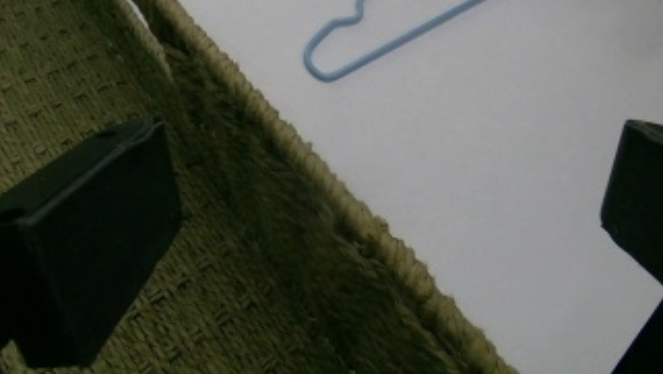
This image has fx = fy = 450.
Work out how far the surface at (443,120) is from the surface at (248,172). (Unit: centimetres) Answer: 16.8 cm
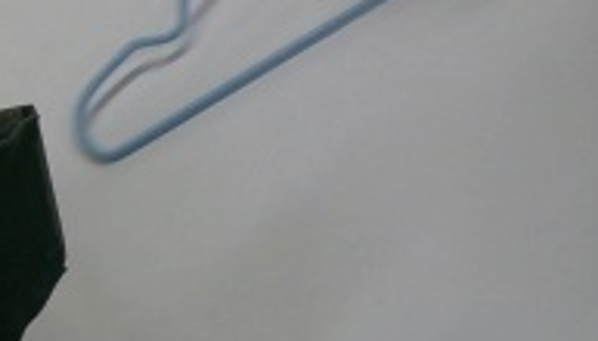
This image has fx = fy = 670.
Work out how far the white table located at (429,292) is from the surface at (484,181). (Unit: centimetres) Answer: 6.0 cm
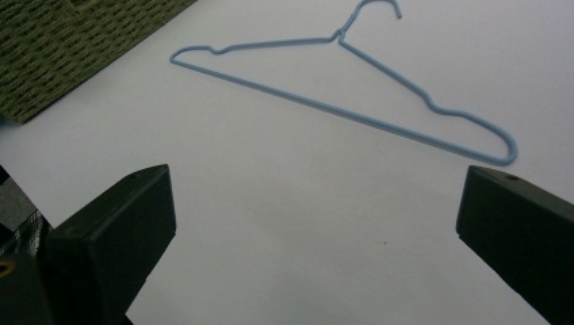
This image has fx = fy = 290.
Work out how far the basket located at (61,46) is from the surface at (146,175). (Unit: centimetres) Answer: 40.8 cm
